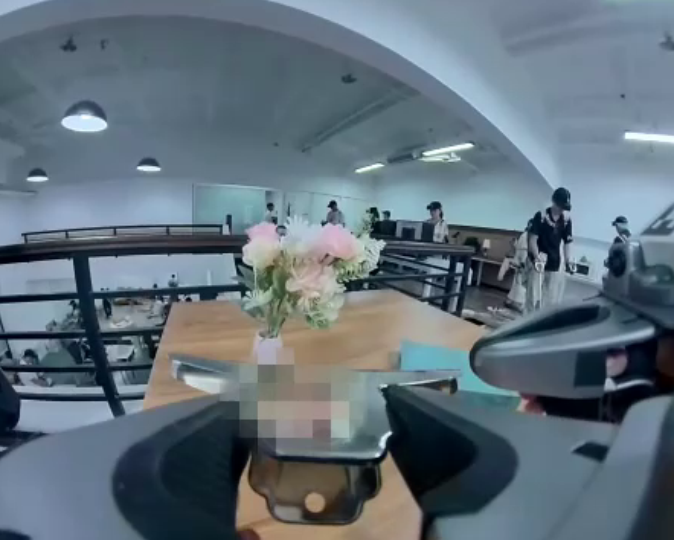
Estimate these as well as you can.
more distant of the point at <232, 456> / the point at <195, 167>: point at <195, 167>
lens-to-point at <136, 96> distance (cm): 235
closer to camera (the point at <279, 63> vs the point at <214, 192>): point at <279, 63>
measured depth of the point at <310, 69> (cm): 255
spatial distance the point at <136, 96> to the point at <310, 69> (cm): 280
